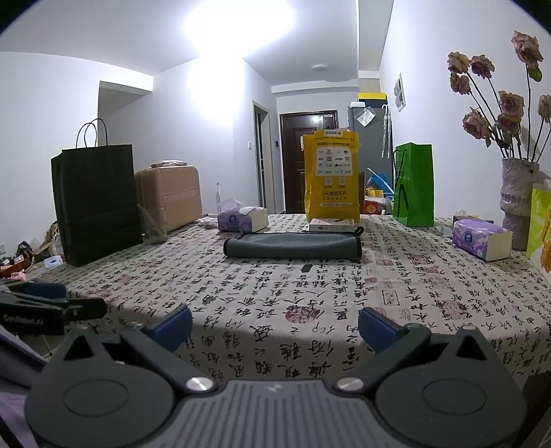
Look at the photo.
Question: Which is the more faraway one, pixel (458, 207) or pixel (266, 367)?
1: pixel (458, 207)
2: pixel (266, 367)
Answer: 1

Question: Which is the more faraway one, pixel (324, 90) or pixel (366, 85)?
1: pixel (366, 85)
2: pixel (324, 90)
Answer: 2

Question: Which is the more faraway one, pixel (286, 96) or pixel (371, 168)?
1: pixel (371, 168)
2: pixel (286, 96)
Answer: 2

Question: Camera distance of pixel (329, 284)?
1: 0.40 meters
2: 0.21 meters
Answer: 1

